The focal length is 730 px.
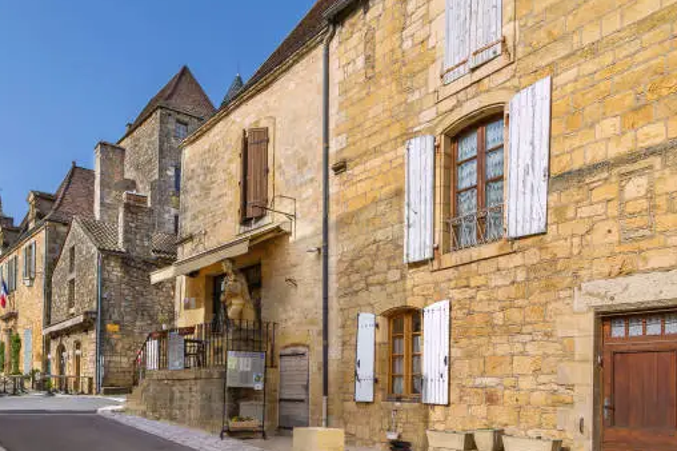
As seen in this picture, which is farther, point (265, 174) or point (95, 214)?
point (95, 214)

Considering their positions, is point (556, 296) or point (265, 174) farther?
point (265, 174)

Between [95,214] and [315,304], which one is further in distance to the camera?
[95,214]

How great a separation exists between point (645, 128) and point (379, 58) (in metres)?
4.65

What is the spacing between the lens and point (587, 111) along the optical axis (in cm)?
704

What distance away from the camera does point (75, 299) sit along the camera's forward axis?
24.5 meters

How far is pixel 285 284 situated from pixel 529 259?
17.7ft

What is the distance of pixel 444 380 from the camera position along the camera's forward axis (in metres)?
8.43

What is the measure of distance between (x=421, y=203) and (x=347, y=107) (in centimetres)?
255

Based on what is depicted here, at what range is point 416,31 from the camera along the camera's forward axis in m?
9.61

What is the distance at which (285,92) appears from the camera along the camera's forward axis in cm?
1259

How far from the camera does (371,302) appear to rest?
32.6 ft

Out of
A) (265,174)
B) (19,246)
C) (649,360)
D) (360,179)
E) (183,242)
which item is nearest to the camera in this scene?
(649,360)

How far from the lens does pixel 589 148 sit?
6.97 m

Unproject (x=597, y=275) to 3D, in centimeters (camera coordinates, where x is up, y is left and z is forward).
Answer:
(-46, -239, 675)

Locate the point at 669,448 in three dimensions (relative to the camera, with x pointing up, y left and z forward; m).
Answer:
(-1.84, -2.72, 6.03)

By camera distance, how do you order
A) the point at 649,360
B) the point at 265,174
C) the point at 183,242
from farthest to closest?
the point at 183,242 → the point at 265,174 → the point at 649,360

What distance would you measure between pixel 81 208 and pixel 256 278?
1848 cm

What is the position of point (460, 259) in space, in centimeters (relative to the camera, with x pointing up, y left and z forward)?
(-39, -140, 840)

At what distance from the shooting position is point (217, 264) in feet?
46.5

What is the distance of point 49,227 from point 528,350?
24.0 m

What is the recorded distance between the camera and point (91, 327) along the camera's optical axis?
2287cm

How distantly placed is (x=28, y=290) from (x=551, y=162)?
26919mm
